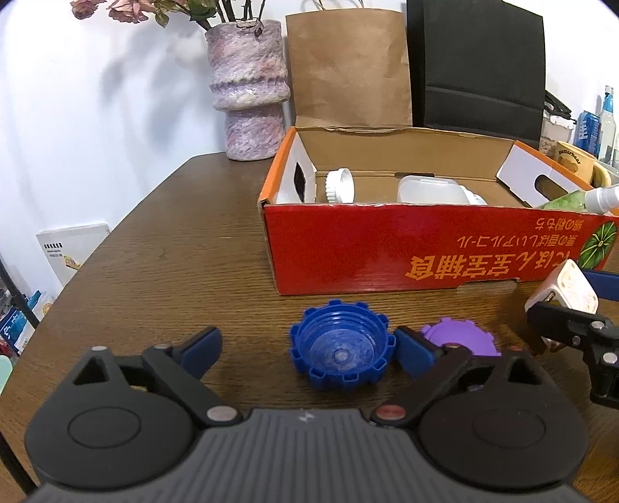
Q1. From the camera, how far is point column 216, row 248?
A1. 10.2 inches.

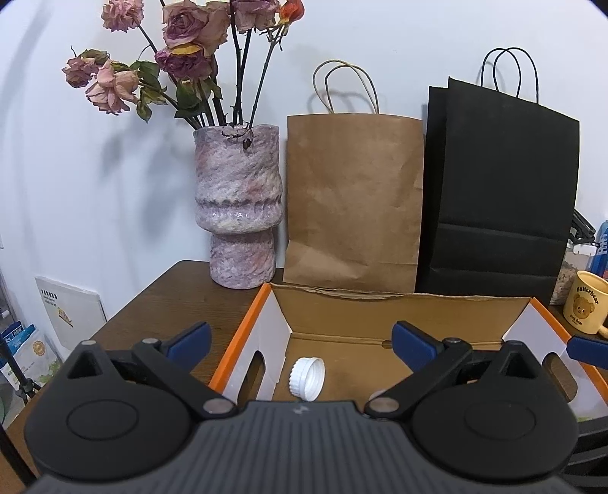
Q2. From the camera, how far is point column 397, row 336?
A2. 5.1 inches.

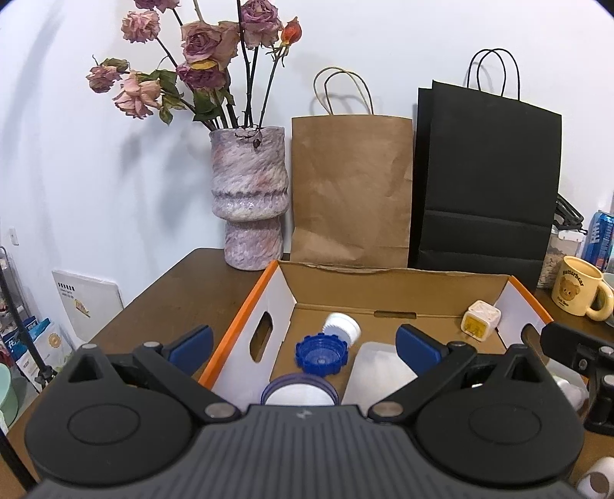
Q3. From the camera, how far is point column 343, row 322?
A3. 11.9 inches.

